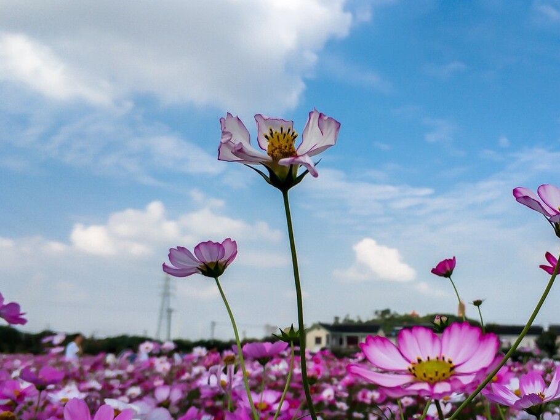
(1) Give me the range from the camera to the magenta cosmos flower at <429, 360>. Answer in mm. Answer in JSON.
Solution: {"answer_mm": 332}
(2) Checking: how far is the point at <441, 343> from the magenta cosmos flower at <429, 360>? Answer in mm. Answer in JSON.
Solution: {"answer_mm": 13}
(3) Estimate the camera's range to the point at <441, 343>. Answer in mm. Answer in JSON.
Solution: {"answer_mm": 341}
